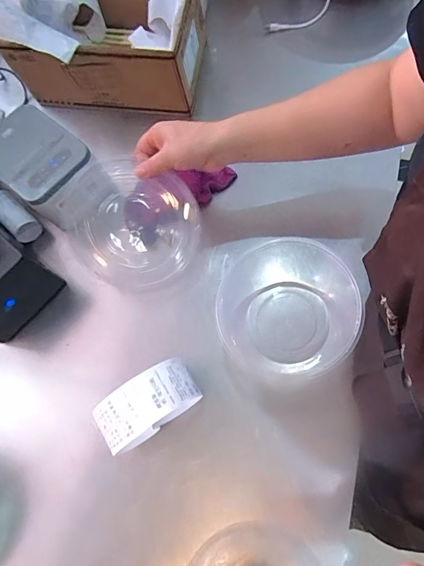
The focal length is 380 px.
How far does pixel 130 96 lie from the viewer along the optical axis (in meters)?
0.628

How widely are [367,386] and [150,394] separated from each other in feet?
0.788

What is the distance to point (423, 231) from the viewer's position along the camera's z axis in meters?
0.229

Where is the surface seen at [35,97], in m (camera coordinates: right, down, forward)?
(-0.293, -0.316, 0.690)

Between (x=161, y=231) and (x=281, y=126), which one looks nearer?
(x=281, y=126)

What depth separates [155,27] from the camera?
0.666m

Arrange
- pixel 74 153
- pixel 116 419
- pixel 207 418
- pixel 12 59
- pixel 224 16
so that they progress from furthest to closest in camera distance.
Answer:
pixel 224 16
pixel 12 59
pixel 74 153
pixel 207 418
pixel 116 419

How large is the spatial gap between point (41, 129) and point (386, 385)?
1.825ft

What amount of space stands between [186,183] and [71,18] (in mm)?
378

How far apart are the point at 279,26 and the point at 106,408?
0.686 meters

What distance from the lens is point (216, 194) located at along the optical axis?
0.586m

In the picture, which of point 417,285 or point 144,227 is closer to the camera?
point 417,285

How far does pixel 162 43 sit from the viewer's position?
65.7 centimetres

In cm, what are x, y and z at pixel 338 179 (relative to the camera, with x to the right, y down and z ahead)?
(20.0, -16.0, 56.1)

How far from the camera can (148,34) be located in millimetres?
653

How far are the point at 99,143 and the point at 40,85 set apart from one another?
11.8 cm

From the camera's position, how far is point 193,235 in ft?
1.865

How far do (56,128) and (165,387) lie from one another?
15.33 inches

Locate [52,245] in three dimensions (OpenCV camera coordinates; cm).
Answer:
(-24.0, -5.8, 62.2)

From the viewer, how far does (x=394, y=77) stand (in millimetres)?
349

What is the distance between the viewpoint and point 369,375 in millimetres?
378

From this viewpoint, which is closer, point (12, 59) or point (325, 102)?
point (325, 102)

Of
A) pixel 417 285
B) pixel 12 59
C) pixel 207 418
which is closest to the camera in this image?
pixel 417 285
